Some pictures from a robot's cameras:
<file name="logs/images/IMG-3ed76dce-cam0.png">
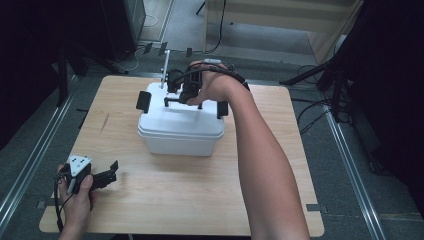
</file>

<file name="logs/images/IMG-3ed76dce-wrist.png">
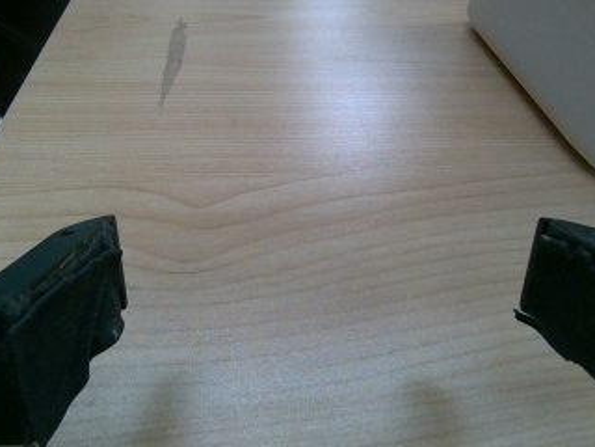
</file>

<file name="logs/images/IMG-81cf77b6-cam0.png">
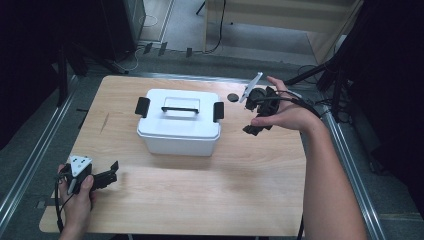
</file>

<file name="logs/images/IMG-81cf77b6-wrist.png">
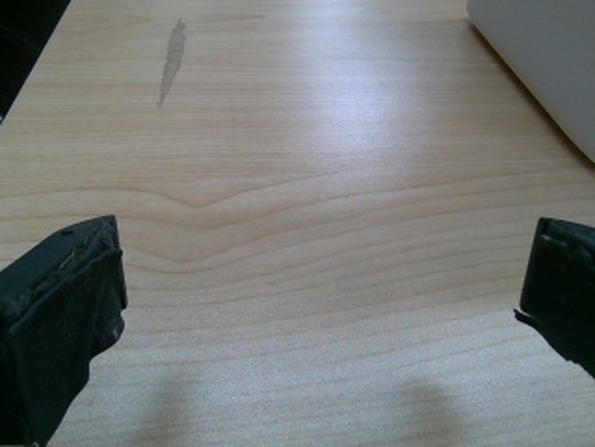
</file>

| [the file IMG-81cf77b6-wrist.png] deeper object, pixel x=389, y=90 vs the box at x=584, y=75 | pixel x=389, y=90 |
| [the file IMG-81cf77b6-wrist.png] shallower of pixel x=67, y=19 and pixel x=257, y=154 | pixel x=257, y=154 |
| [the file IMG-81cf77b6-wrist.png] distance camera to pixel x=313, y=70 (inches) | 8.6 |
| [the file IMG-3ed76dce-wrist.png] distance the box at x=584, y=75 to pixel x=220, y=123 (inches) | 6.0 |
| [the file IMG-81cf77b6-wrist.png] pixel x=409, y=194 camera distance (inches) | 6.3 |
